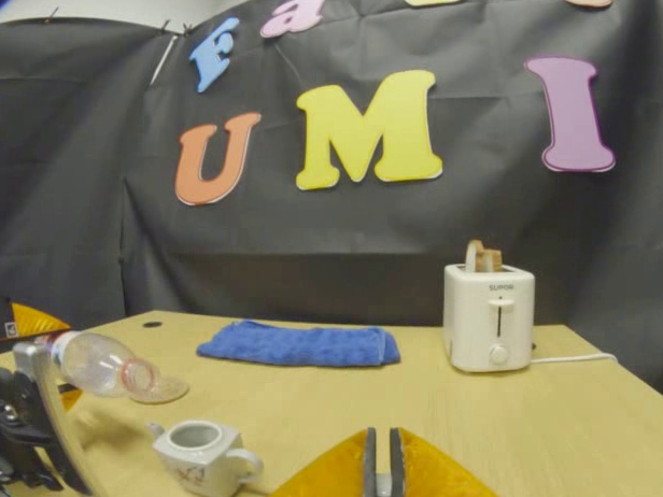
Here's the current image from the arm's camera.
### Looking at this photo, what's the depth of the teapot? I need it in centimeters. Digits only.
18.7

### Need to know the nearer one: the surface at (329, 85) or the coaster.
coaster

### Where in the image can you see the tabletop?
(558, 432)

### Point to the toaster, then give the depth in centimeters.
(489, 316), 43.1 centimeters

